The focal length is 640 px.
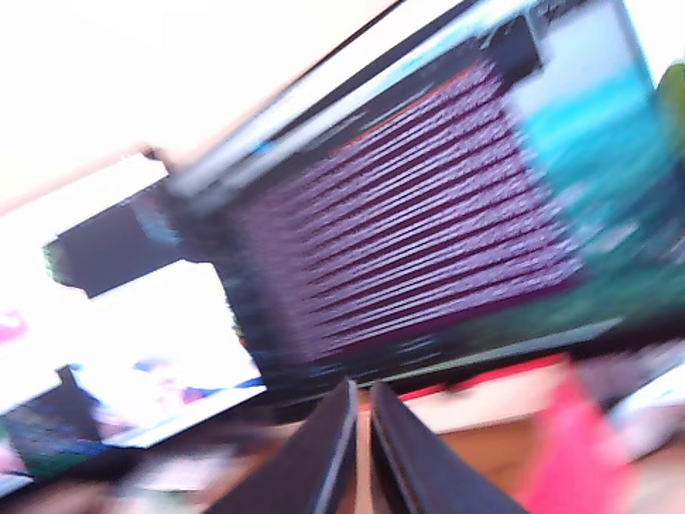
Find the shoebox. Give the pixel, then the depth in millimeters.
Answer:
(569,466), 444 millimeters

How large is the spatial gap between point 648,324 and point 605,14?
8.45 inches

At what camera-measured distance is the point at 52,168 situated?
887 mm

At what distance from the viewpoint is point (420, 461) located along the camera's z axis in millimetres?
94

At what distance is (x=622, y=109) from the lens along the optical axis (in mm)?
435

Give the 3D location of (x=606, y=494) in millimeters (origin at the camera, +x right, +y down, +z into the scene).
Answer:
(199, 180, 482)

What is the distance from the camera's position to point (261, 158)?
669 millimetres

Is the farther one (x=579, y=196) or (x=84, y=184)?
(x=84, y=184)

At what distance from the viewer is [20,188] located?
908mm

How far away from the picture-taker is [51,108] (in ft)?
2.864

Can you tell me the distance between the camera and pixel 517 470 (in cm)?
53.2

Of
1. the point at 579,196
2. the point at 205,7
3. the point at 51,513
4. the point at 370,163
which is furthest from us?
the point at 51,513

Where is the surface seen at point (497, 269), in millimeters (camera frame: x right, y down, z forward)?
(126, 10, 517)

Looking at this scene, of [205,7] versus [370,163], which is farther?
[205,7]

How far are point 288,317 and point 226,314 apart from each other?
111 millimetres

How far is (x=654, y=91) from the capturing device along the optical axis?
1.405ft

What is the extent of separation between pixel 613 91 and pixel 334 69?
0.810 feet

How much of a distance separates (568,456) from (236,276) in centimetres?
42.5
